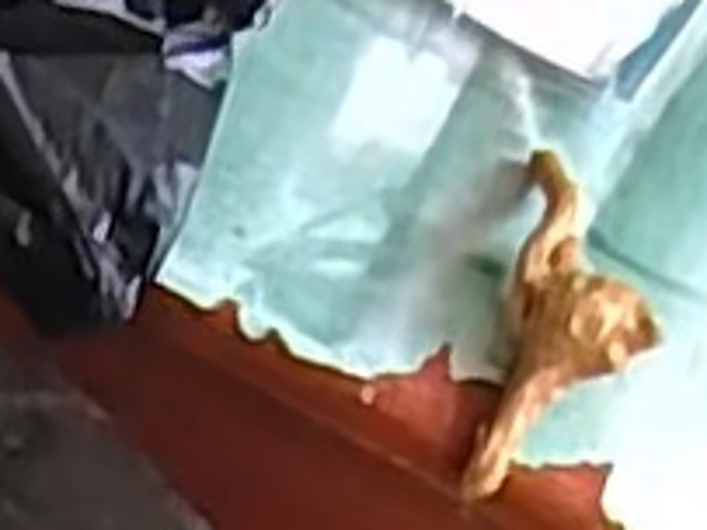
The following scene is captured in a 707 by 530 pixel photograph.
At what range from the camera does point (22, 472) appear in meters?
0.75

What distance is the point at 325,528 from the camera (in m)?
0.48

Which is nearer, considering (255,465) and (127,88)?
(127,88)

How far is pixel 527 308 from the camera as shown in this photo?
0.39 meters

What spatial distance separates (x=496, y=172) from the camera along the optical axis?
42.3 cm

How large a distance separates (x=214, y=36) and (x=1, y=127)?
5.5 cm

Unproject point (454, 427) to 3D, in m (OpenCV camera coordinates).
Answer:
(0.019, 0.031, 0.392)

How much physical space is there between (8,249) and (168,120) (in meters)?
0.04

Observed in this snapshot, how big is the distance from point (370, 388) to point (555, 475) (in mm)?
38

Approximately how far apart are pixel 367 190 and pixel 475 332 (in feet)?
0.13

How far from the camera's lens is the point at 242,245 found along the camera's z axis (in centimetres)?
40.6

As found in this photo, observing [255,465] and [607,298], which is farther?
[255,465]

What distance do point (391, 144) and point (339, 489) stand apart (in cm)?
9.0

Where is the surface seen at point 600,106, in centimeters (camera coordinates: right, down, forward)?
(5.2, -3.4, 43.4)

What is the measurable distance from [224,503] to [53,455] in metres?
0.28

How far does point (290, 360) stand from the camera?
0.40 meters

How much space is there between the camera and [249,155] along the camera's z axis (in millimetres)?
418

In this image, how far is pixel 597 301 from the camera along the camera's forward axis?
1.275 ft

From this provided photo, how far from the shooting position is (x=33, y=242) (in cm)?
38.6

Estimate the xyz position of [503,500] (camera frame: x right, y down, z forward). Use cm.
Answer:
(2.8, 4.4, 38.6)
